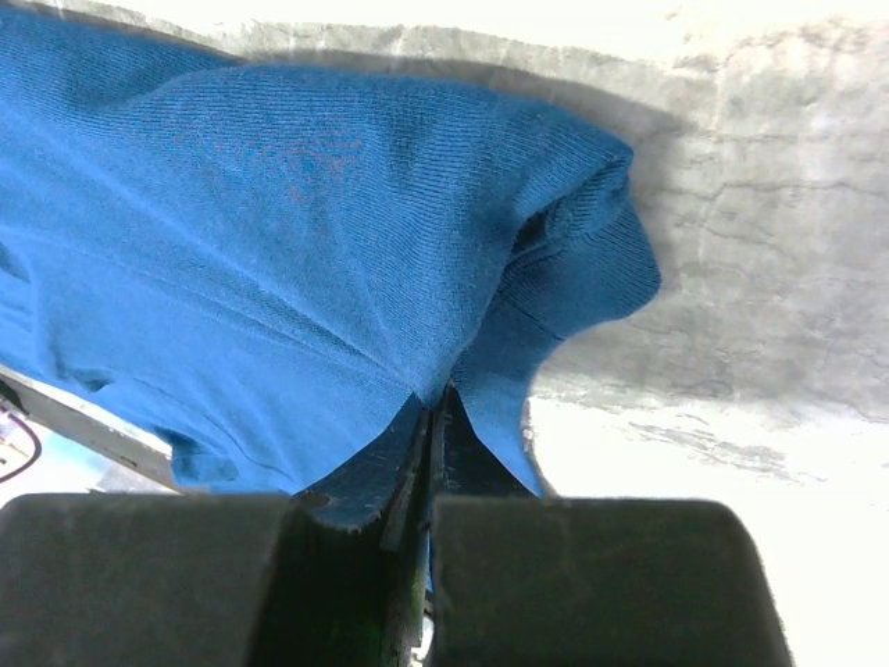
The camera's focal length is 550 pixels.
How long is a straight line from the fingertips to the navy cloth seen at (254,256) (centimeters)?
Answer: 5.9
